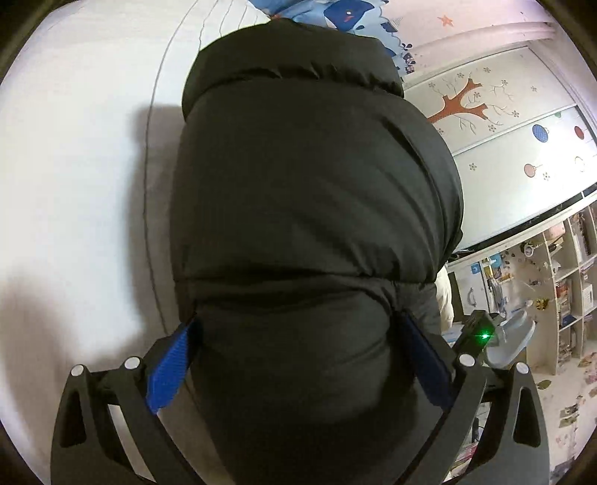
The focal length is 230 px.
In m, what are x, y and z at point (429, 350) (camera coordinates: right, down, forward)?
(0.050, 0.038, 0.072)

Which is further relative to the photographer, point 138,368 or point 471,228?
point 471,228

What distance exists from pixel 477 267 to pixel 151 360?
1.774m

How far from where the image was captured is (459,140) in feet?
4.103

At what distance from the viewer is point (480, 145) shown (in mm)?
1146

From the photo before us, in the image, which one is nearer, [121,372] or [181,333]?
[121,372]

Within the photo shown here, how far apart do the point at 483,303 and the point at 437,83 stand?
1.749 m

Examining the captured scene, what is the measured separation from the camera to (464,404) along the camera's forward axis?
0.136ft

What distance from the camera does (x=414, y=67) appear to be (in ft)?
3.760

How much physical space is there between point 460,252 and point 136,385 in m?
1.733

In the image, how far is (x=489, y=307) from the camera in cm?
117.3

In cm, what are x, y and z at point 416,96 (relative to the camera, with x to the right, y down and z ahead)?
(95.9, -126.3, 140.2)

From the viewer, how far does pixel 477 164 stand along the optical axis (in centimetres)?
118.2

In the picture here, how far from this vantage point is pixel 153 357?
67mm

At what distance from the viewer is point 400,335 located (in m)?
0.093

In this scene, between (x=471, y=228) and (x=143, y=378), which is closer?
(x=143, y=378)

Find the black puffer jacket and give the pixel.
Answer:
[313, 193]

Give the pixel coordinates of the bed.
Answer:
(75, 167)

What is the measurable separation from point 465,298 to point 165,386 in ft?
5.841
